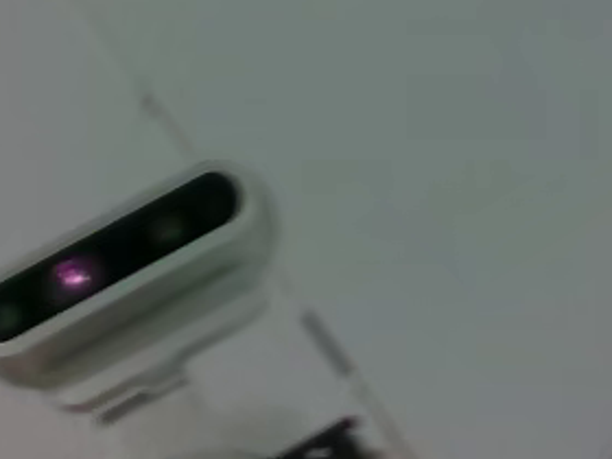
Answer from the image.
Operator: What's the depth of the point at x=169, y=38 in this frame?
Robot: 699 mm
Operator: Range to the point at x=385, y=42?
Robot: 722 mm
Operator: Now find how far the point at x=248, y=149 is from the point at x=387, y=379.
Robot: 153 mm
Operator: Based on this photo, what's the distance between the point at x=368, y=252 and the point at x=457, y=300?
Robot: 60 mm
